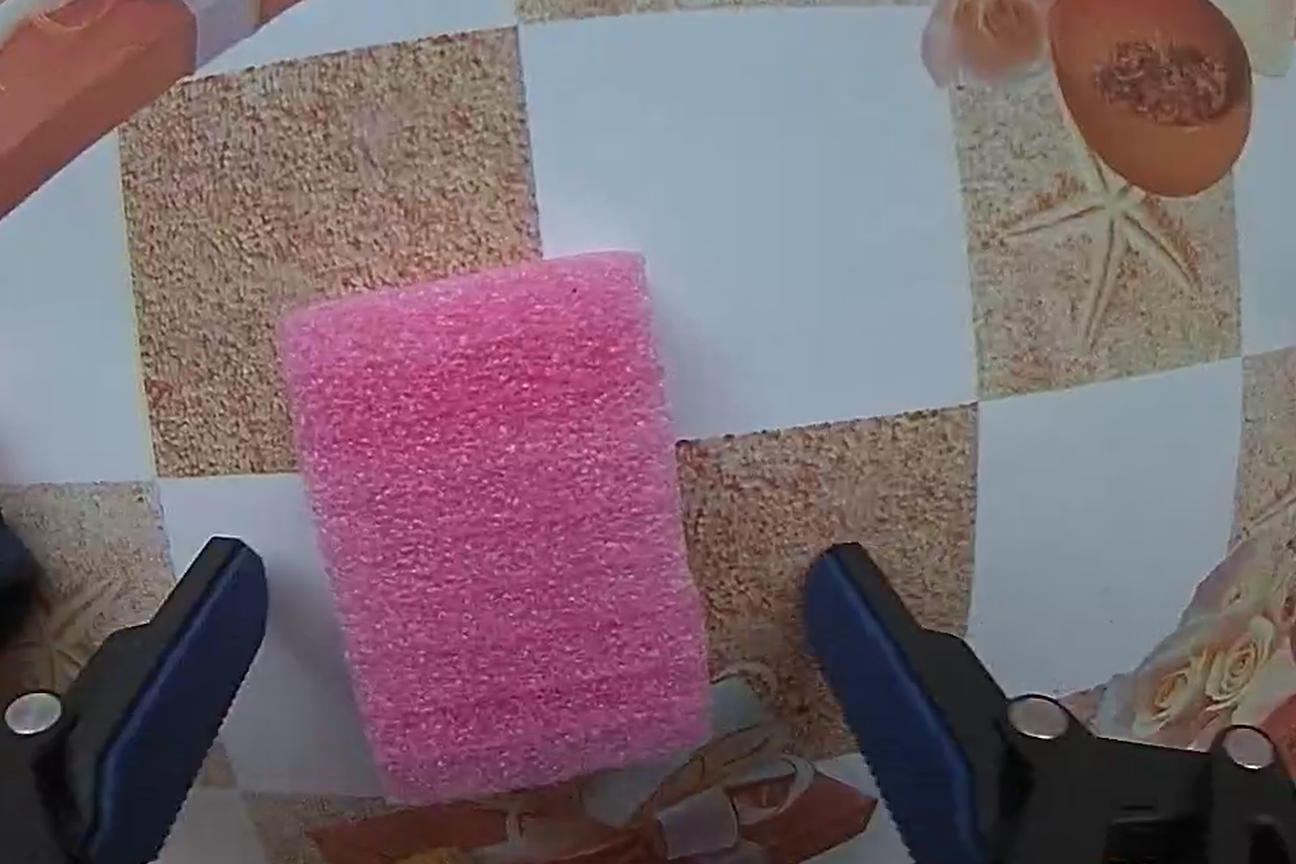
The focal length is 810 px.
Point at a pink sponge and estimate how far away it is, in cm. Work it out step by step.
Pixel: (482, 426)
Endpoints: (327, 559), (676, 500)
Size in the image = √((676 − 327)² + (559 − 500)²) = 354 px
Physical size ≈ 4.4 cm
Distance from the camera = focal length × physical size / size in the image = 810 × 4.4 / 354 = 10.1 cm
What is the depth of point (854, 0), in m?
0.109
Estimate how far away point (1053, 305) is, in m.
0.112
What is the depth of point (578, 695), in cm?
9.8
